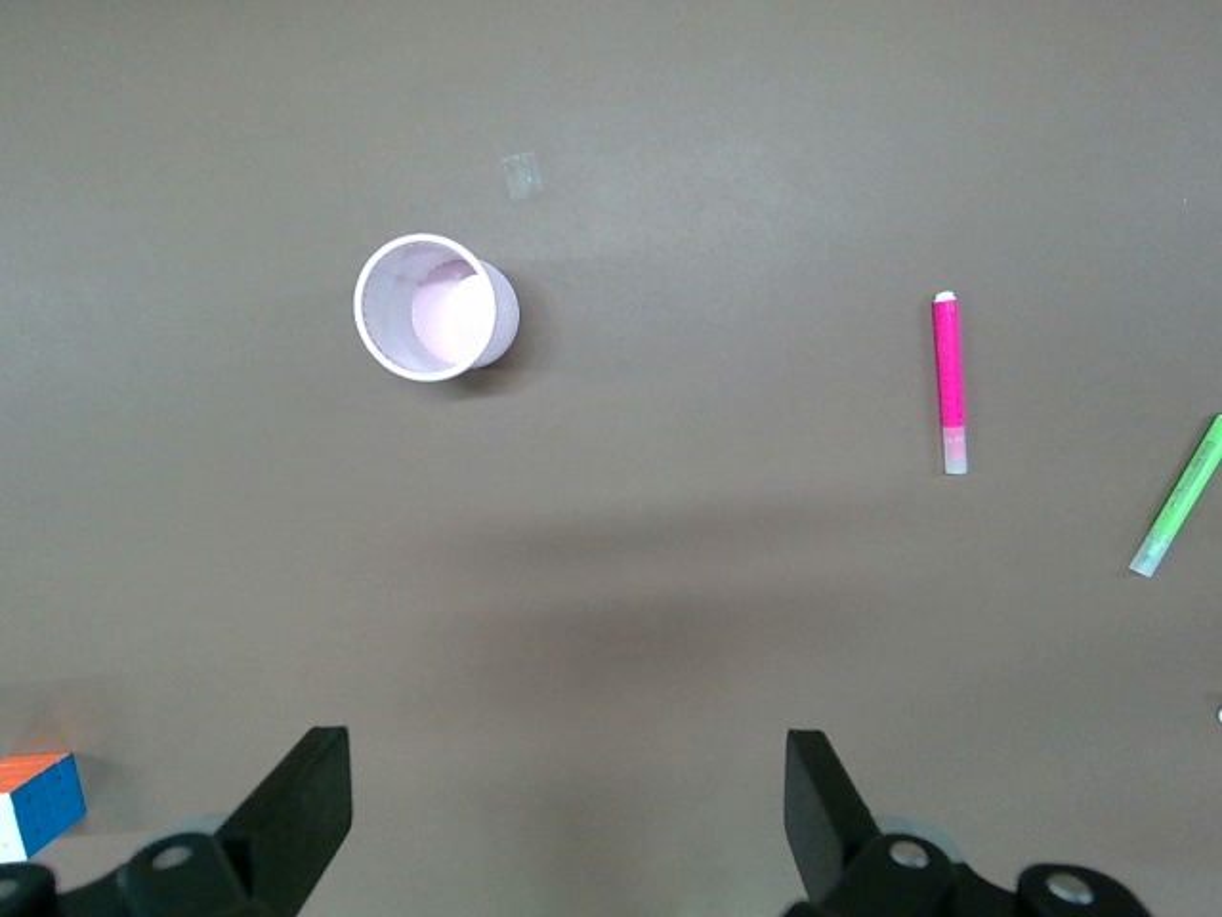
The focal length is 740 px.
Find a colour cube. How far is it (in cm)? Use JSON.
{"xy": [35, 799], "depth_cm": 60.3}
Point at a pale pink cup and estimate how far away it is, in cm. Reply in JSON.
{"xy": [434, 308], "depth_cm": 55.0}
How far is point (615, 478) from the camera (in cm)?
56.8
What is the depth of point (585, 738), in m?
0.605
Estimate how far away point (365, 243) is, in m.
0.550
